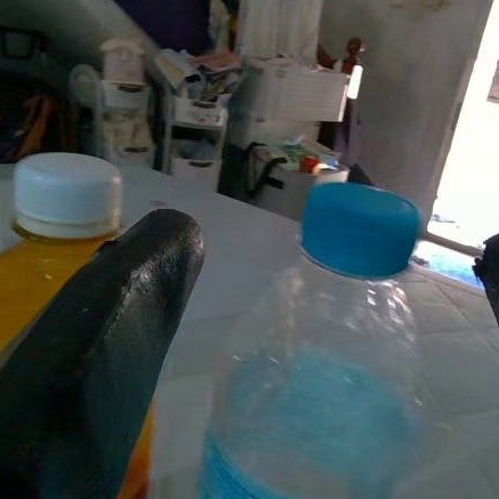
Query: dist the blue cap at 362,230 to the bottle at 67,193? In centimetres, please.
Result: I get 8.6 centimetres.
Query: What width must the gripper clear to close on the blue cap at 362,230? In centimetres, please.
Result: Maybe 2.7 centimetres.
